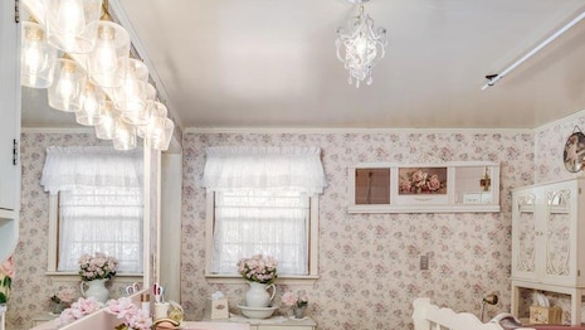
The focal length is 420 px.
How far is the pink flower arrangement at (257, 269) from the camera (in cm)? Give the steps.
Edge pixels: (237, 269), (277, 269)
True size ~ 32.7 cm
Size in the image = 277 - 237 = 40 px
Depth = focal length * true size / size in the image = 420 * 32.7 / 40 = 343.4 cm
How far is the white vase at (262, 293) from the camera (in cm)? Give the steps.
Edge pixels: (245, 294), (275, 294)
True size ~ 24.7 cm
Size in the image = 275 - 245 = 30 px
Depth = focal length * true size / size in the image = 420 * 24.7 / 30 = 345.8 cm
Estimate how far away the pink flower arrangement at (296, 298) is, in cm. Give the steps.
Edge pixels: (281, 299), (308, 299)
True size ~ 22.2 cm
Size in the image = 308 - 281 = 27 px
Depth = focal length * true size / size in the image = 420 * 22.2 / 27 = 345.3 cm
